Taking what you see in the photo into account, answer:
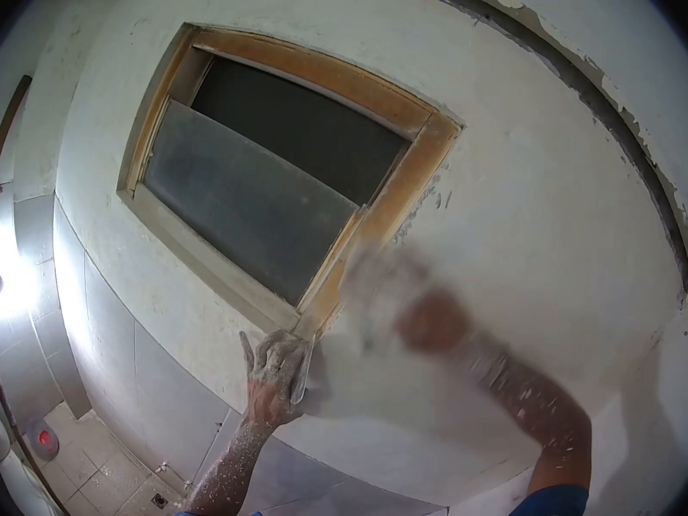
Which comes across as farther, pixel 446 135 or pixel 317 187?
pixel 317 187

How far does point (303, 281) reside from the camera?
0.358 meters

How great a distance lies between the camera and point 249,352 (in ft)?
1.138

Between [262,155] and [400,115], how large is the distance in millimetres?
182

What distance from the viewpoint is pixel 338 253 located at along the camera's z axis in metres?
0.333

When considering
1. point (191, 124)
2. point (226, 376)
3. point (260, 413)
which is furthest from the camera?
point (226, 376)

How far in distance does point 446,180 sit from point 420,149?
0.049 metres

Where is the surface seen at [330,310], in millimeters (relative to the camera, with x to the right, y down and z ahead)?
(-18, 71, 352)

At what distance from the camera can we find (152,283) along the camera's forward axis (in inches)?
15.66

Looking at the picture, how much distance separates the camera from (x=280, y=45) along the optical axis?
0.267 meters

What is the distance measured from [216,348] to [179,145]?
0.350m

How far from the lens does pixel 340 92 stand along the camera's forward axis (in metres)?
0.274

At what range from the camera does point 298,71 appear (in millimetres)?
275

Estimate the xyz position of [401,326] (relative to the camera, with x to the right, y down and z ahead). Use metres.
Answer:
(0.059, 0.070, 0.264)

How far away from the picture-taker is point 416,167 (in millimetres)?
279

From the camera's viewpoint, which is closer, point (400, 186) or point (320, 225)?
point (400, 186)

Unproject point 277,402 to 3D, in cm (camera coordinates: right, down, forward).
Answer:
(-8.6, 18.6, 29.8)

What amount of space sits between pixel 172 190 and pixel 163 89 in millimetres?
201

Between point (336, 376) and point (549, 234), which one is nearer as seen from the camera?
point (549, 234)

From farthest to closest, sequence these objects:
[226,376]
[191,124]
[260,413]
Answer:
[226,376], [191,124], [260,413]

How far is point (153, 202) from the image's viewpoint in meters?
0.388

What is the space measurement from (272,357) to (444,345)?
0.216 metres

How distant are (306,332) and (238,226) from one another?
0.182 m
